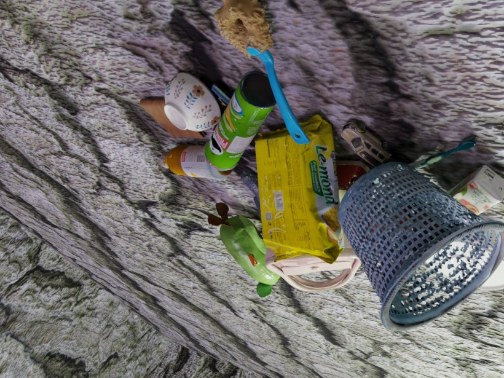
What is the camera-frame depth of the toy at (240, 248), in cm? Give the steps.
Opposite edges: (217, 203), (272, 284)
Real size parallel to the image plane: about 23.6 cm
Apparent size = sqrt((272 - 217)^2 + (284 - 203)^2) = 98 px
Focal length: about 560 px
Distance = focal length * real size / apparent size = 560 * 23.6 / 98 = 134.9 cm
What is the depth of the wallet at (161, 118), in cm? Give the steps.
Opposite edges: (140, 100), (203, 137)
Real size parallel to the image plane: about 14.9 cm
Apparent size = sqrt((203 - 140)^2 + (137 - 100)^2) = 73 px
Distance = focal length * real size / apparent size = 560 * 14.9 / 73 = 114.3 cm
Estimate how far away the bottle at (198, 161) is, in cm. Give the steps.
Opposite edges: (162, 165), (232, 169)
Real size parallel to the image plane: about 14.7 cm
Apparent size = sqrt((232 - 162)^2 + (169 - 165)^2) = 70 px
Distance = focal length * real size / apparent size = 560 * 14.7 / 70 = 117.6 cm
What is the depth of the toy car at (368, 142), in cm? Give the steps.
Opposite edges: (345, 123), (386, 162)
Real size parallel to the image plane: about 9.2 cm
Apparent size = sqrt((386 - 345)^2 + (162 - 123)^2) = 57 px
Distance = focal length * real size / apparent size = 560 * 9.2 / 57 = 90.4 cm
